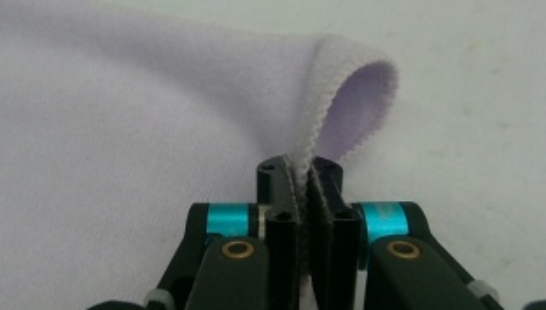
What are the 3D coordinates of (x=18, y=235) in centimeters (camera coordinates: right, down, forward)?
(-8.4, 2.6, 11.9)

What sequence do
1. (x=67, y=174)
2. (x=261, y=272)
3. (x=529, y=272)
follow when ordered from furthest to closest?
1. (x=67, y=174)
2. (x=529, y=272)
3. (x=261, y=272)

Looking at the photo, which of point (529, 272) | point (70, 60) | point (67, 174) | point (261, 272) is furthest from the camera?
point (70, 60)

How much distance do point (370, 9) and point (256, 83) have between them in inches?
2.92

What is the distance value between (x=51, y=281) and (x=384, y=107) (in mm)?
116

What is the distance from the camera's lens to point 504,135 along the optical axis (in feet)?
0.425

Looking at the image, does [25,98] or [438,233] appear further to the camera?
[25,98]

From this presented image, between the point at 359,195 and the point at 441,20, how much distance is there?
3.51 inches

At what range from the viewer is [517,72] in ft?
0.472

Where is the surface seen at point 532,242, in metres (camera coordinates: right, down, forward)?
(0.074, 0.025, 0.110)

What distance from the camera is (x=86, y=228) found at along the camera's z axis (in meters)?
0.119

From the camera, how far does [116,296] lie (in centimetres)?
10.0

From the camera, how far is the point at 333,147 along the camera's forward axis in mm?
112

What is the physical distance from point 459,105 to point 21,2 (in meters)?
0.189

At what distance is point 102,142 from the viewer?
0.129 meters

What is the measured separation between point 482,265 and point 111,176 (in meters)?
0.119

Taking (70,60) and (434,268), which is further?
(70,60)

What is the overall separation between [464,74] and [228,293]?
0.128 metres

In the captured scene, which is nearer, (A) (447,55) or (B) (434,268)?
(B) (434,268)

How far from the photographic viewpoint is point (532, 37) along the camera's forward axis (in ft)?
0.501

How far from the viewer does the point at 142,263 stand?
112 millimetres

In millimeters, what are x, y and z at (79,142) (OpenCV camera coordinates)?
(-71, -4, 136)

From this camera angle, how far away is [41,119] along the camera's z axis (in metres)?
0.140
